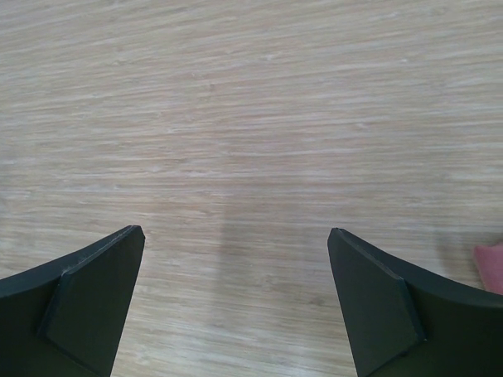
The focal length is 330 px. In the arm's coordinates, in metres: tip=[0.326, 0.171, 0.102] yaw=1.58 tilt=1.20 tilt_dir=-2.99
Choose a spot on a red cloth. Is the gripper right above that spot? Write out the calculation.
Red cloth: at (489, 256)
Spot straight below the gripper: (276, 259)
Offset right in the picture ~ 0.119 m
Offset up in the picture ~ -0.004 m
Picture right, in the arm's axes = (cos(yaw), sin(yaw)) = (cos(1.58), sin(1.58)) = (-0.009, 1.000)
Picture up, in the arm's axes = (-sin(yaw), cos(yaw)) = (-1.000, -0.009)
Move = offset right * picture right + offset up * picture up = 0.119 * (-0.009, 1.000) + (-0.004) * (-1.000, -0.009) = (0.003, 0.119) m
New position = tip + move = (0.326, 0.171) + (0.003, 0.119) = (0.329, 0.290) m
Distance to move = sqrt(0.003**2 + 0.119**2) = 0.119 m
Lined up (within 0.02 m)? 0.119 >= 0.02, so no
